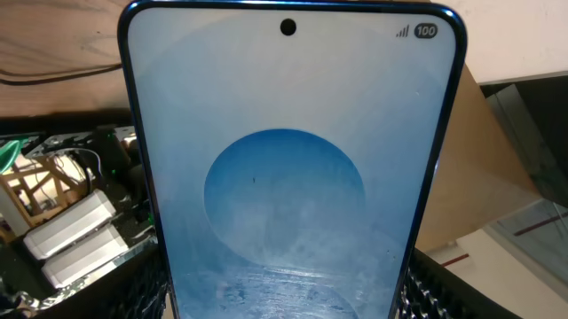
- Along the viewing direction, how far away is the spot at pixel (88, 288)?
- ~2.6 in
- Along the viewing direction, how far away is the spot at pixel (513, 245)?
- ~100.6 in
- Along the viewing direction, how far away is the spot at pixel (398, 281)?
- ~3.4 in
